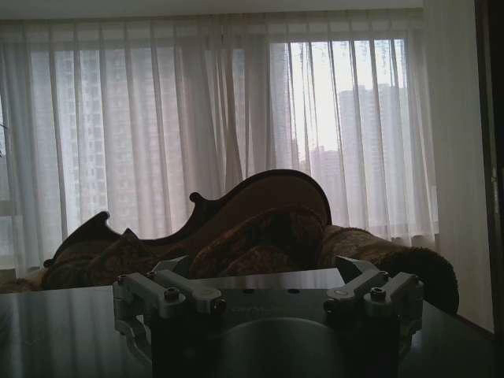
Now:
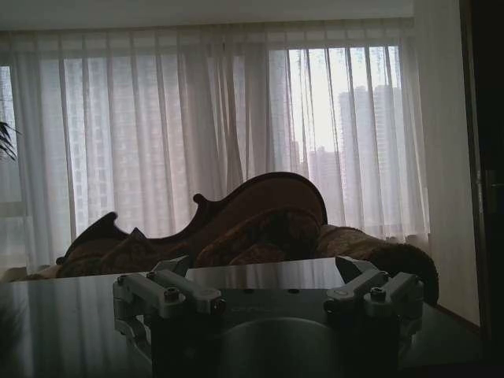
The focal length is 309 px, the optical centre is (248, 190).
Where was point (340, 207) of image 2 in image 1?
[343, 207]
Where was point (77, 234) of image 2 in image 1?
[68, 234]
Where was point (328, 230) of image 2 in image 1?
[333, 231]
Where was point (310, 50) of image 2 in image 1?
[313, 43]
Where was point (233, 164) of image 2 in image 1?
[232, 162]
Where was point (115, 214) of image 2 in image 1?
[107, 214]
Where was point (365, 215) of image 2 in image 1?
[369, 215]
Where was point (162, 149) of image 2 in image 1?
[158, 145]
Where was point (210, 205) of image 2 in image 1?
[208, 204]
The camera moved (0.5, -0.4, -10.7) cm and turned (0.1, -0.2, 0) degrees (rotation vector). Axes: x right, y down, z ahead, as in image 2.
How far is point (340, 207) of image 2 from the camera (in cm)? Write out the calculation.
Same point in image 1: (343, 207)
Lens distortion: small
Without the rotation = (343, 207) rotated by (-0.1, 0.2, 0) degrees = (344, 208)
Parallax in x = 344 - 340 = 4 px, too small to triangulate
Depth ~ 257.9 cm
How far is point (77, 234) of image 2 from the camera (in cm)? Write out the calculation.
Same point in image 1: (68, 234)
Lens distortion: small
Without the rotation = (68, 234) rotated by (-0.1, 0.2, 0) degrees = (69, 234)
Parallax in x = 69 - 77 = -8 px, too small to triangulate
Depth ~ 242.4 cm
